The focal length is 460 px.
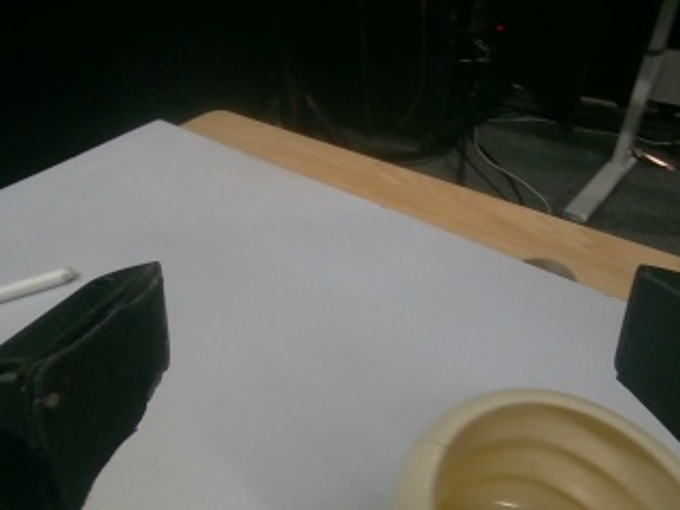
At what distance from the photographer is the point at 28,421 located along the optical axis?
5.5 cm

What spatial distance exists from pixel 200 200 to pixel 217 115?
267 millimetres

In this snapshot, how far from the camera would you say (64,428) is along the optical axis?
2.34 inches

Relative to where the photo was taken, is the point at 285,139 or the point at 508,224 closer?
the point at 508,224

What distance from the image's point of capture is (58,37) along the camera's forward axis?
3.005 feet

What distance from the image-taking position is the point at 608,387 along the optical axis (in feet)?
0.902

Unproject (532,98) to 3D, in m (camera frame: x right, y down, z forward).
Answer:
(0.799, -0.649, 1.906)

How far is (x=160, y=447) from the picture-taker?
273mm

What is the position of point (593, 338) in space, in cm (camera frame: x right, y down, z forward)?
(16.8, 5.6, 30.2)

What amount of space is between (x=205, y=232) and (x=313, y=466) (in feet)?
0.827

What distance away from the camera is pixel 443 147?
1.682 m

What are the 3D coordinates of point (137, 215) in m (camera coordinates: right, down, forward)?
(-0.206, -0.040, 0.468)

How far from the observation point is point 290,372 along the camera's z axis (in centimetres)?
30.5

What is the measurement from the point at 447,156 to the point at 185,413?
5.170 ft

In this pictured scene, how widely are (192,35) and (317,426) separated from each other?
1.205 m

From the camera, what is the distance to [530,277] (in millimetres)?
352

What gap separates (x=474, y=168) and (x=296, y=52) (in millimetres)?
729

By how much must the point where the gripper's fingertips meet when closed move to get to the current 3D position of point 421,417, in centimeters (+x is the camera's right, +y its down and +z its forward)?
(3.9, 8.8, 16.0)

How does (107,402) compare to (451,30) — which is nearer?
(107,402)

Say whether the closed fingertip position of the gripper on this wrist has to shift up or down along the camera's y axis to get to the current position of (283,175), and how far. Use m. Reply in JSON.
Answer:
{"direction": "up", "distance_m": 0.095}

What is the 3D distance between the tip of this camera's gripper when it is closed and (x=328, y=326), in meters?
0.225

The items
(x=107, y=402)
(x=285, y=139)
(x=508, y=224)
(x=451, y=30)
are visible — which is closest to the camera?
(x=107, y=402)

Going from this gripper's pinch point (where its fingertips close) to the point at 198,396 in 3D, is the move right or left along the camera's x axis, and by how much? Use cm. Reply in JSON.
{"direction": "left", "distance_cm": 10.1}

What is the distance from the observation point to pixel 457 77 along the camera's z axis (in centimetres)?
161.6

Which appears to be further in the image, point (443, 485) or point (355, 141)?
point (355, 141)

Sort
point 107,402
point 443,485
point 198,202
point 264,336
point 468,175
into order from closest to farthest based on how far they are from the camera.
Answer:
point 107,402, point 443,485, point 264,336, point 198,202, point 468,175

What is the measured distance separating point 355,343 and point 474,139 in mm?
1654
